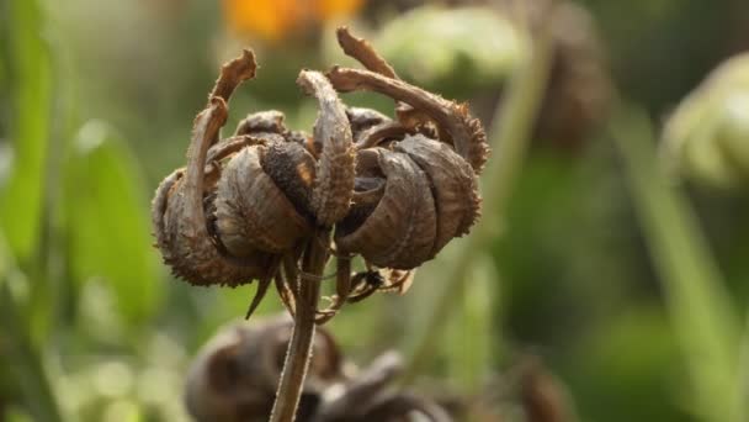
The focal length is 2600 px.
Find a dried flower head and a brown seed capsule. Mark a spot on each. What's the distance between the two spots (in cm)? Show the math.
Dried flower head: pixel (323, 186), depth ≈ 17.4 cm
Brown seed capsule: pixel (394, 216), depth ≈ 17.7 cm
Gap across the image ≈ 0.5 cm
Depth gap = 17.7 − 17.4 = 0.3 cm
Straight-line distance = √(gap across the image² + depth gap²) = √(0.5² + 0.3²) = 0.6 cm
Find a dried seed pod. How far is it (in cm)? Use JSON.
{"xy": [191, 216], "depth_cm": 17.6}
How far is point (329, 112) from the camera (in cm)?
17.6
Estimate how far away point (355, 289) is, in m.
0.185
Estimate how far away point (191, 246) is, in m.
0.176
